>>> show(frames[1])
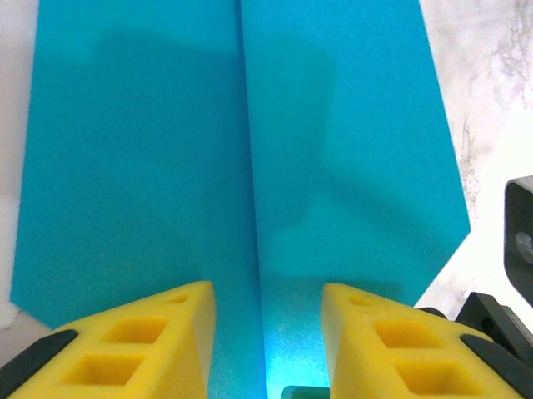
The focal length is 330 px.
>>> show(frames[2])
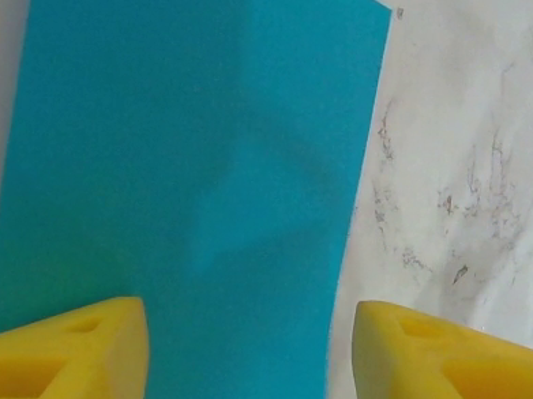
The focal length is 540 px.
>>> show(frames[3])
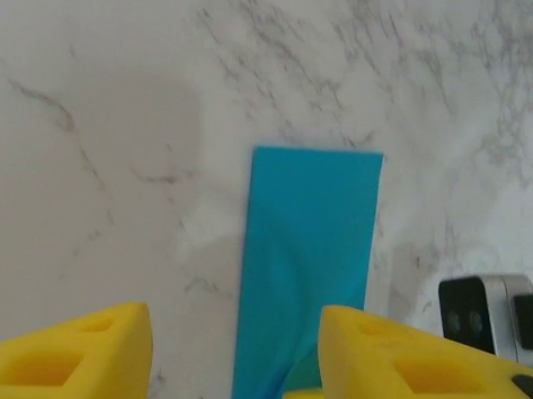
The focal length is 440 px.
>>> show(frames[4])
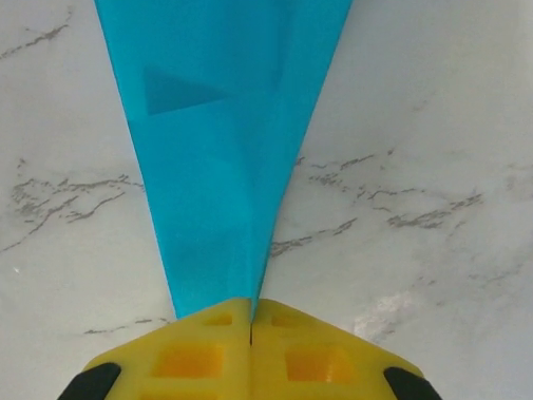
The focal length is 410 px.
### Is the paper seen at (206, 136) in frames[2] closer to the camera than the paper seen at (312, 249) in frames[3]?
yes

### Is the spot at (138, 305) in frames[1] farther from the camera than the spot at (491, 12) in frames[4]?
no

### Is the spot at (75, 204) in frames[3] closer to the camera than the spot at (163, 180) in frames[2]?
no

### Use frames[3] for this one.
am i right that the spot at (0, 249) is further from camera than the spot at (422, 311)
no

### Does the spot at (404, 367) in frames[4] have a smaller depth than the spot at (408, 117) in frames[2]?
yes

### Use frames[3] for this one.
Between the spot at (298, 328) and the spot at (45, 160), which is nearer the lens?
the spot at (45, 160)

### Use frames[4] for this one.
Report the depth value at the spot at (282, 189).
110 millimeters

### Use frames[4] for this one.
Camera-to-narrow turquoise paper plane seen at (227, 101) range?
106 millimeters

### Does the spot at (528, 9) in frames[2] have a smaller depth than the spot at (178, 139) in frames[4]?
no

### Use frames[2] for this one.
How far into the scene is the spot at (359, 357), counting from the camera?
93 millimeters

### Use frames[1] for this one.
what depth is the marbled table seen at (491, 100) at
263 millimeters

